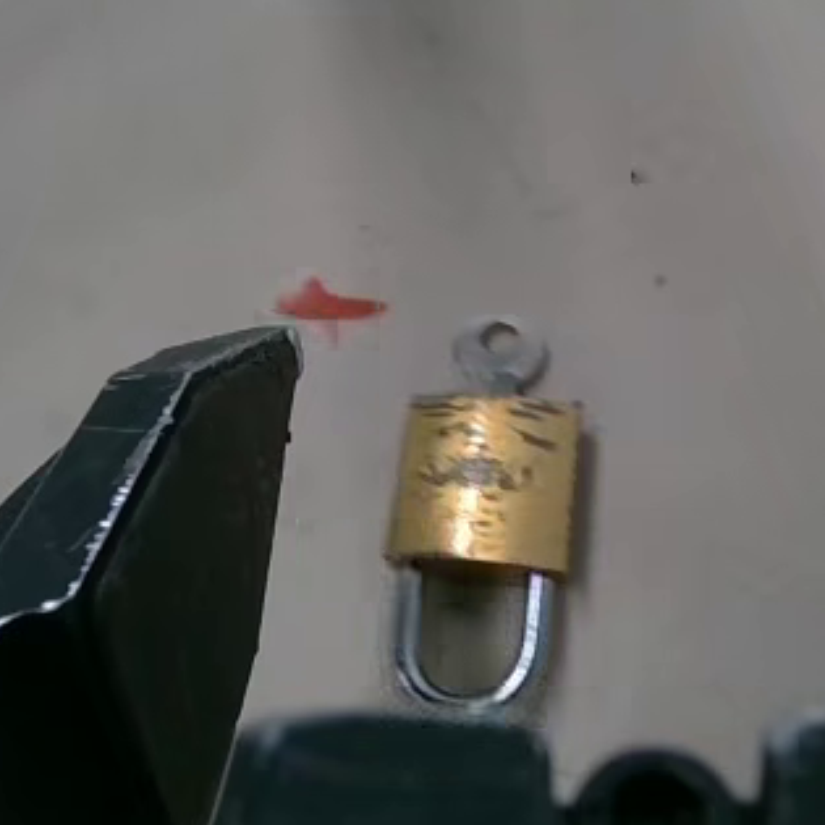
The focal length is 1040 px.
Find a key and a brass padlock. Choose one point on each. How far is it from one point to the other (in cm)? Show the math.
Key: at (498, 352), depth ~ 13.2 cm
Brass padlock: at (483, 491), depth ~ 11.3 cm
Difference across the image ~ 1.4 cm
Depth difference = 13.2 - 11.3 = 1.9 cm
Straight-line distance = sqrt(difference across the image**2 + depth difference**2) = sqrt(1.4**2 + 1.9**2) = 2.4 cm
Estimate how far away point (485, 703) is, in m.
0.11
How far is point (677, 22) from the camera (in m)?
0.16
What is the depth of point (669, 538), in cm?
11.7
